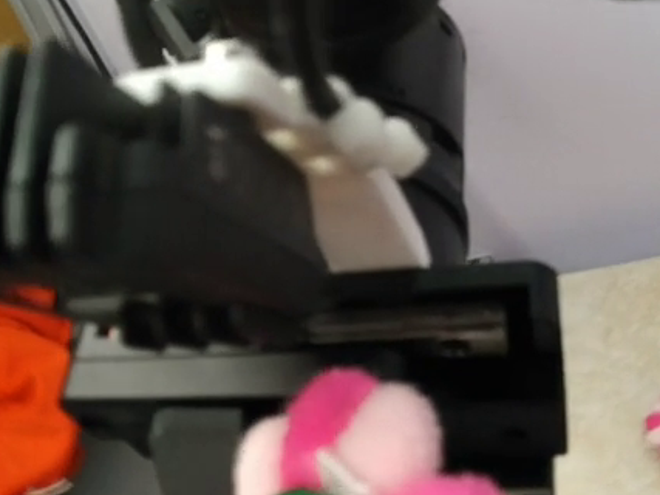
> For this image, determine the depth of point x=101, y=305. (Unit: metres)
Depth: 0.102 m.
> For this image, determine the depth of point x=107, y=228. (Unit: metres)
Depth: 0.071 m.
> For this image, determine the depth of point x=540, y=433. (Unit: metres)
Depth: 0.147 m.
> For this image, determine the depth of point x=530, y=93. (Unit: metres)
Depth: 0.628 m.
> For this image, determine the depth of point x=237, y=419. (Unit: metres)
Depth: 0.131 m.
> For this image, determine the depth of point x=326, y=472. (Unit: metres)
Depth: 0.094 m.
